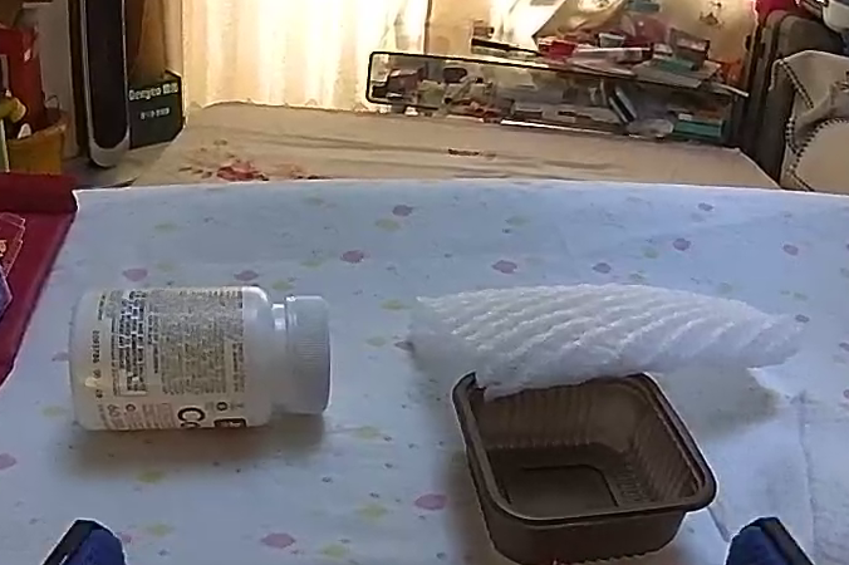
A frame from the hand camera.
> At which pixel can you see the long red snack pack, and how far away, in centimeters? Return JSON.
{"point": null, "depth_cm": null}
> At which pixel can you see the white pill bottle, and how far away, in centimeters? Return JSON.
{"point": [199, 359], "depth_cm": 23.1}
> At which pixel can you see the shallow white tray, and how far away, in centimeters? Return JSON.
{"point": null, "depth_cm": null}
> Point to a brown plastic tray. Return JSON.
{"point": [582, 466]}
